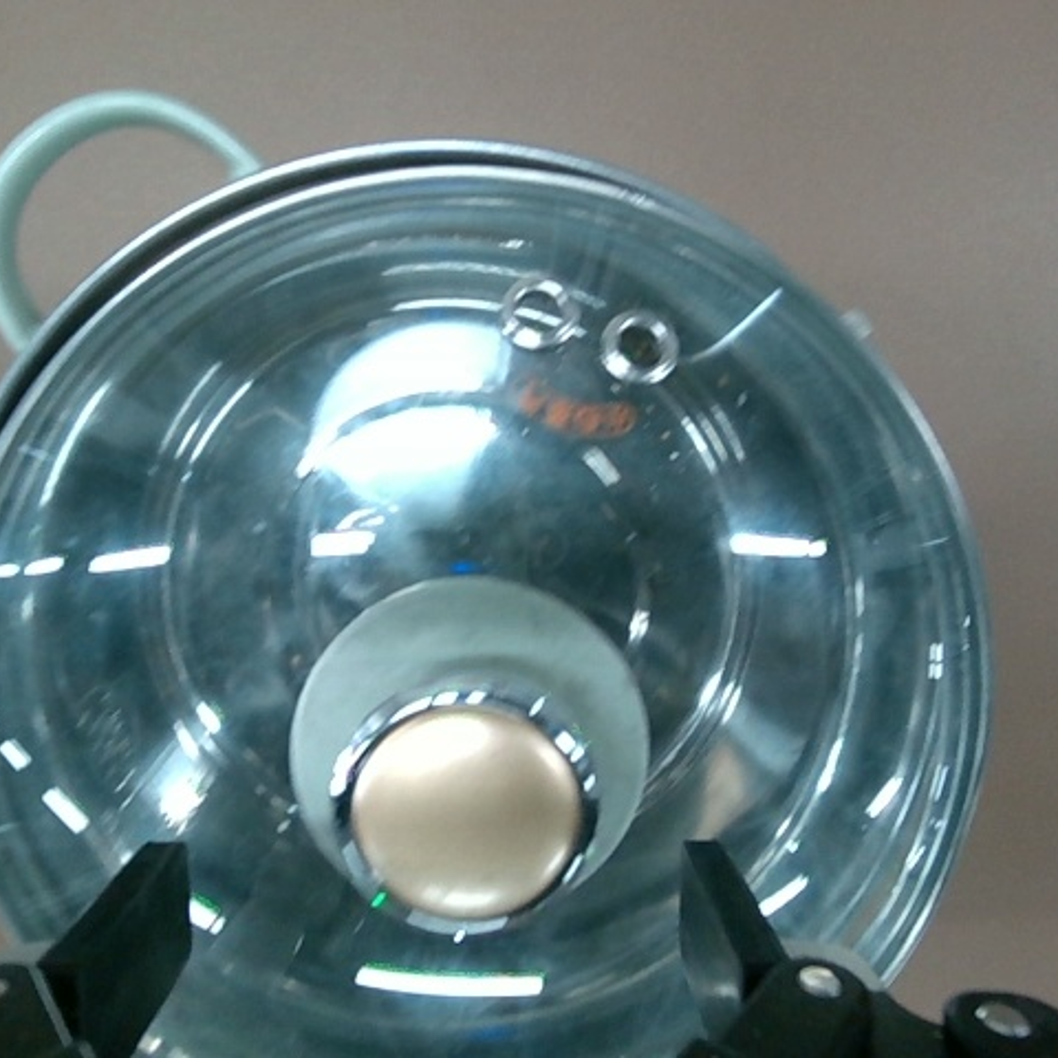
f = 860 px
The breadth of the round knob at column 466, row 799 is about 3.8 centimetres.
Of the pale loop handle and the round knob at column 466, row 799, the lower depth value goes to the round knob.
